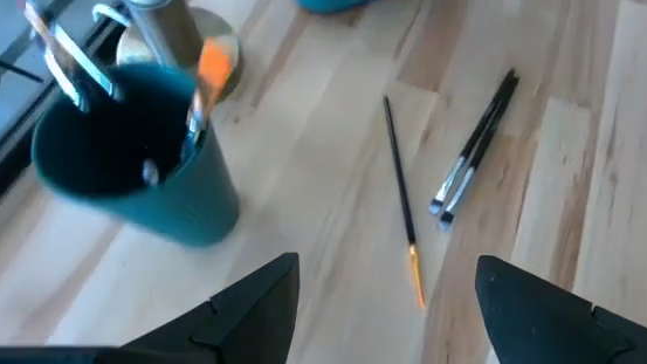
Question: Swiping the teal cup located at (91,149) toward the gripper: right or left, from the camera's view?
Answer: right

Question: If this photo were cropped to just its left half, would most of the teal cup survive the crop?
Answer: yes

